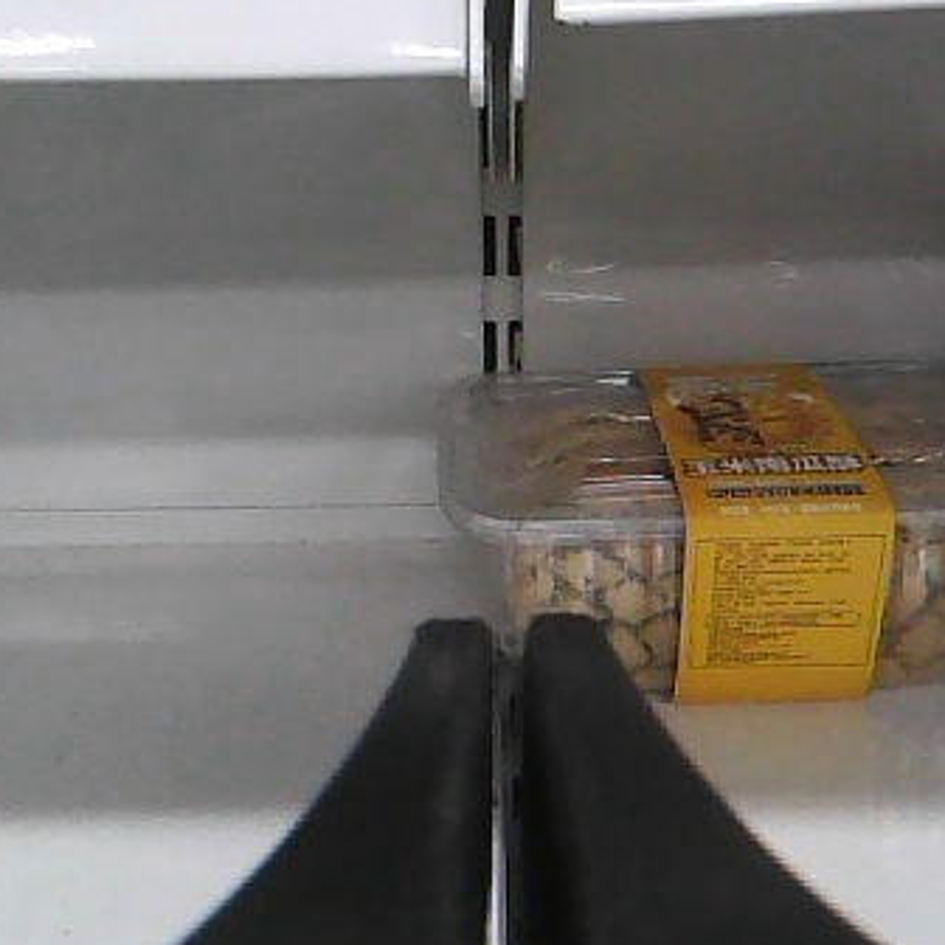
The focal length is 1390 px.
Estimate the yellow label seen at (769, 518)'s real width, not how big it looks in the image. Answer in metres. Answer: Approx. 0.074 m
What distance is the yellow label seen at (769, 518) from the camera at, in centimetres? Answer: Approx. 48.4 cm
